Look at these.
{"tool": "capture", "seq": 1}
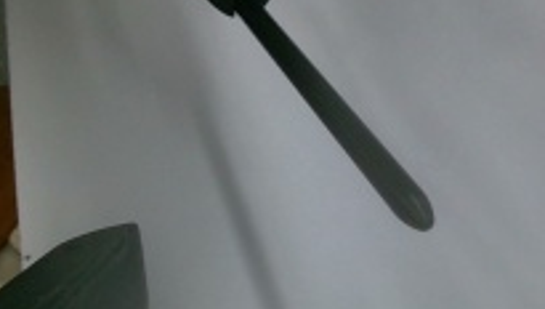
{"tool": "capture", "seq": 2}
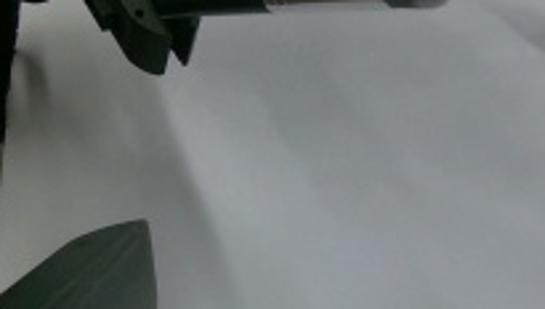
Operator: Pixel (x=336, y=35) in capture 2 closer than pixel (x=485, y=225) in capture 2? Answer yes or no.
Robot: no
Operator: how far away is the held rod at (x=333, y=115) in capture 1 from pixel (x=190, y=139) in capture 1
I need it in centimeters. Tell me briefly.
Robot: Just about 13.3 centimeters.
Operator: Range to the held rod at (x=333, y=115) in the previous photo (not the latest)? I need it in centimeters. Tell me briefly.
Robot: Estimated at 13.4 centimeters.
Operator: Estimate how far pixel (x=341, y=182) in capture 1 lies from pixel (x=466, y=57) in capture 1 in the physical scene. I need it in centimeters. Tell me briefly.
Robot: About 9.0 centimeters.
